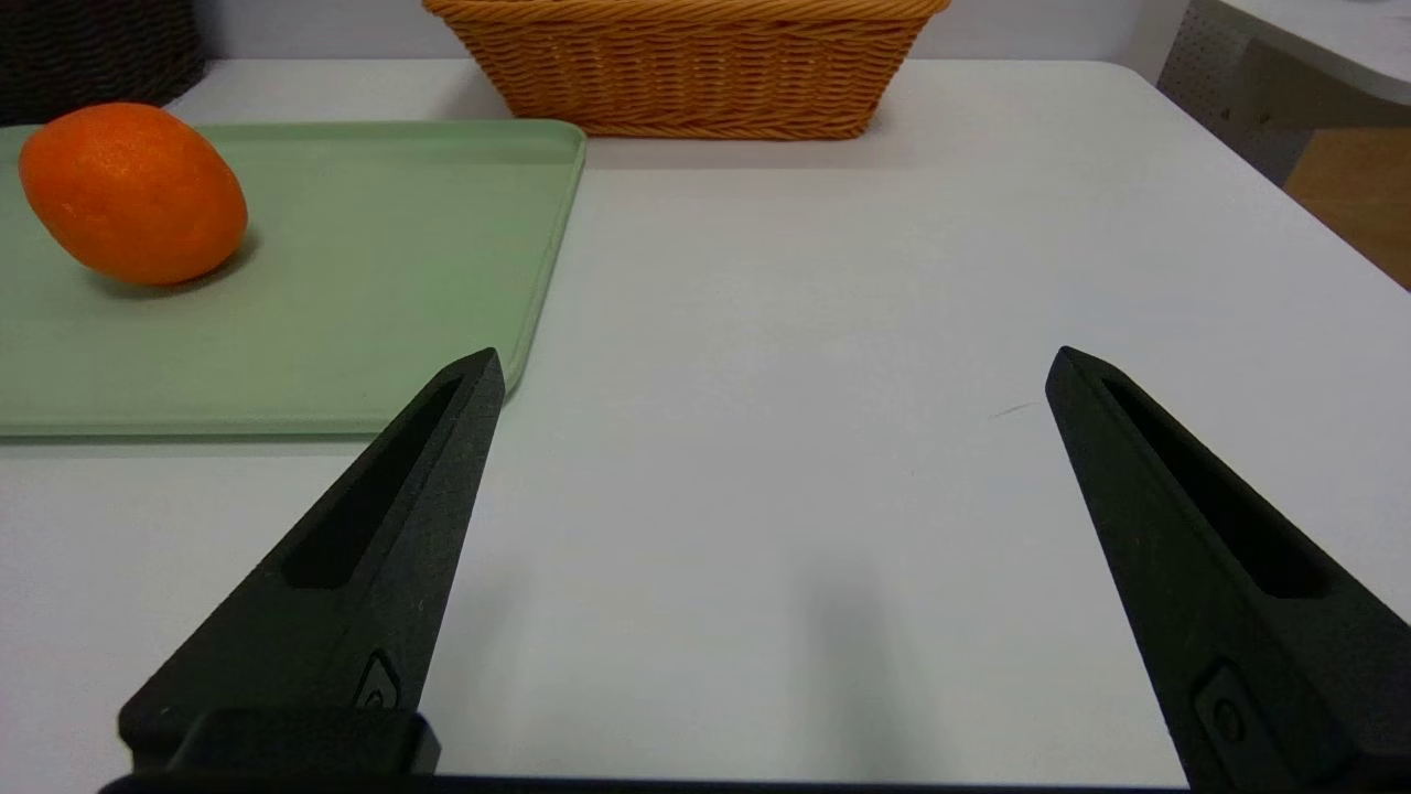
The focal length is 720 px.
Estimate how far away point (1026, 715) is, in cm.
18.6
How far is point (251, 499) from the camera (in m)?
0.239
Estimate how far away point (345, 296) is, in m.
0.324
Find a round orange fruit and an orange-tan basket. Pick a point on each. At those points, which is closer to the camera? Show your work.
Round orange fruit: pixel (133, 193), depth ≈ 28.9 cm
Orange-tan basket: pixel (684, 66), depth ≈ 40.8 cm
Compare the depths: 28.9 < 40.8
Closer: round orange fruit
